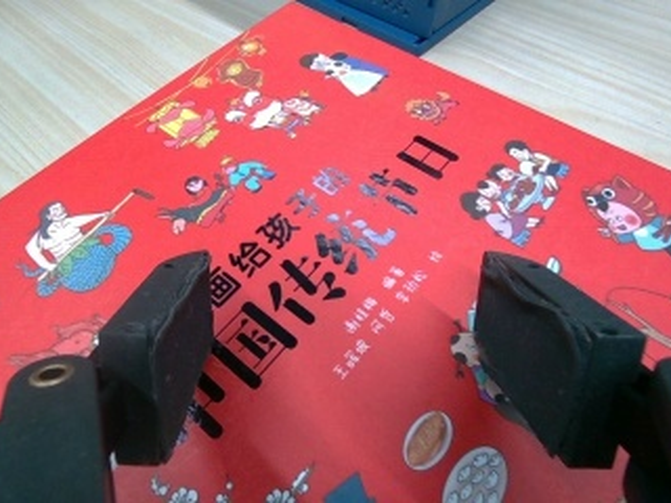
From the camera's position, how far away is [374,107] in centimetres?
15.0

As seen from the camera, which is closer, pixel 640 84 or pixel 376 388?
pixel 376 388

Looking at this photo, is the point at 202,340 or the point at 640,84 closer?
the point at 202,340

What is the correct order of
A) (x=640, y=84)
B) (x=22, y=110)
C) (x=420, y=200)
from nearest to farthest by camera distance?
(x=420, y=200)
(x=22, y=110)
(x=640, y=84)

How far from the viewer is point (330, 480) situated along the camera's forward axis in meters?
0.092

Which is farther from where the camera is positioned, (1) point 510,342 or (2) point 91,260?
(2) point 91,260

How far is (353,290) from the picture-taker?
4.49 inches

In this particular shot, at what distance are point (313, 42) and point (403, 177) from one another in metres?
0.071

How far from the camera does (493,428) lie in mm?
98

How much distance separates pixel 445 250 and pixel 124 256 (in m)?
0.085

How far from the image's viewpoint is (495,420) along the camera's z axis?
0.324 feet

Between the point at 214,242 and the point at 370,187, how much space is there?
46 mm

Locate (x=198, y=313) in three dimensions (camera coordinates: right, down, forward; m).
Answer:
(-0.025, 0.011, 0.081)

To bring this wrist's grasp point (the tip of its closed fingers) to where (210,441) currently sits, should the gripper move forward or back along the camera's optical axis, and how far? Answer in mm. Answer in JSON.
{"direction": "back", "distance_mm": 18}

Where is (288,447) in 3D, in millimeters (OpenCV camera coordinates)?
(-10, 41, 95)

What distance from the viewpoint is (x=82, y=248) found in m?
0.119

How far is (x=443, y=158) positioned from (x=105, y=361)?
0.356ft

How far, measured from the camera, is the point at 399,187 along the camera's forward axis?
13.2cm

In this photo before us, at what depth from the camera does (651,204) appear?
130mm

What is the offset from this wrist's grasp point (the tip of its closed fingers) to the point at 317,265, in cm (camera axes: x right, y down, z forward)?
(-0.6, -0.3, 0.5)

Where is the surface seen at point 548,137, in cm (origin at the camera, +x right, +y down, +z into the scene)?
(6.5, -3.5, 14.3)

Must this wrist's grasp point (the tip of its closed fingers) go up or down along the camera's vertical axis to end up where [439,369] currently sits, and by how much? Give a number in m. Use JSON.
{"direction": "down", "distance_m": 0.021}

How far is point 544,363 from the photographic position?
0.239 ft

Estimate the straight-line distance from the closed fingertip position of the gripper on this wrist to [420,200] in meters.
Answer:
0.035

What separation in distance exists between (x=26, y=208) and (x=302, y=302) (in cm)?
8.7

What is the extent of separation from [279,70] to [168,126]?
0.044 metres

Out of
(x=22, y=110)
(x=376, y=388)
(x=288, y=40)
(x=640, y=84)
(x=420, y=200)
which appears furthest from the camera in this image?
(x=640, y=84)
